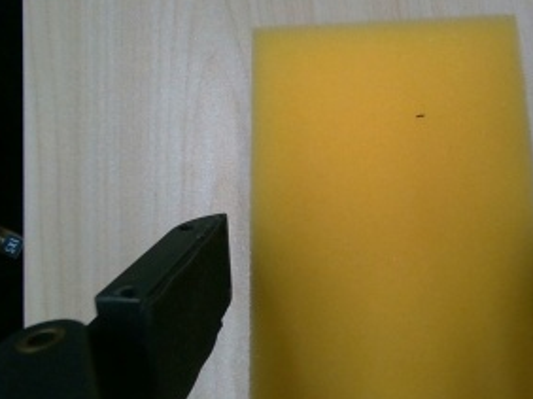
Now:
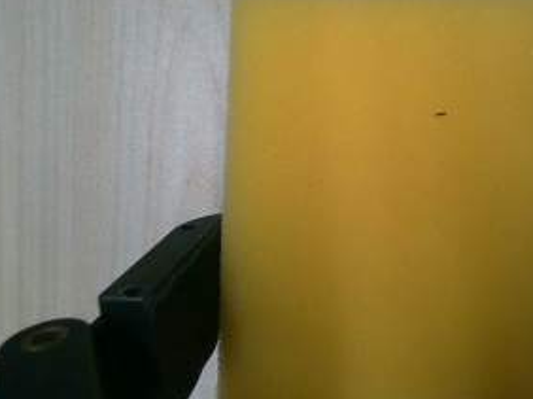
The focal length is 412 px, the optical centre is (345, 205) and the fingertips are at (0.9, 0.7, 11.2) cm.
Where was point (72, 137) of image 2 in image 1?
[119, 154]
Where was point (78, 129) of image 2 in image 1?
[124, 147]
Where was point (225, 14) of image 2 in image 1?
[244, 47]
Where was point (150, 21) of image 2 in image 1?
[181, 56]
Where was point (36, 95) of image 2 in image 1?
[89, 121]
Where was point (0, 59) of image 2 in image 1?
[60, 94]
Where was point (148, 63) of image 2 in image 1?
[181, 91]
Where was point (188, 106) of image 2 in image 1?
[214, 125]
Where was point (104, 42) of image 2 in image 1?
[144, 75]
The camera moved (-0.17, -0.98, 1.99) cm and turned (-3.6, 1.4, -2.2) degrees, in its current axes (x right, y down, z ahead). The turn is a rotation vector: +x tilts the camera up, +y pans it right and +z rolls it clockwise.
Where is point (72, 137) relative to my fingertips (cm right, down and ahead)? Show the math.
In image 1: (119, 154)
Lens distortion: small
With the camera's turn undone = (119, 154) rotated by (3.6, -1.4, 2.2) degrees = (106, 117)
Shift in x = 106 - 72 = 34 px
Pixels from centre = 106 - 345 = -239 px
Depth = (focal length * move right - pixels from centre * move ahead) / shift = (412 * (-0.17) - (-239) * 1.99) / 34 = (-70.04 - (-475.61)) / 34 = 405.57 / 34 = 11.9 cm
Right of the camera = (x - centre x) * depth / focal length = (72 - 345) * 11.9 / 412 = -7.9 cm
Down from the camera = (y - centre y) * depth / focal length = (137 - 205) * 11.9 / 412 = -2.0 cm
From the fingertips = (right, down, depth) - fingertips = (-7.9, -2.0, 11.9) - (0.9, 0.7, 11.2) = (-8.8, -2.7, 0.7) cm
Would the fingertips close on that exact spot? no
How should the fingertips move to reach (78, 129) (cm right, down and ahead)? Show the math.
In image 1: (124, 147)
Lens distortion: small
With the camera's turn undone = (124, 147) rotated by (3.6, -1.4, 2.2) degrees = (111, 110)
Shift in x = 111 - 78 = 33 px
Pixels from centre = 111 - 345 = -234 px
Depth = (focal length * move right - pixels from centre * move ahead) / shift = (412 * (-0.17) - (-234) * 1.99) / 33 = (-70.04 - (-465.66)) / 33 = 395.62 / 33 = 12.0 cm
Right of the camera = (x - centre x) * depth / focal length = (78 - 345) * 12.0 / 412 = -7.8 cm
Down from the camera = (y - centre y) * depth / focal length = (129 - 205) * 12.0 / 412 = -2.2 cm
From the fingertips = (right, down, depth) - fingertips = (-7.8, -2.2, 12.0) - (0.9, 0.7, 11.2) = (-8.7, -2.9, 0.8) cm
Would the fingertips close on that exact spot? no
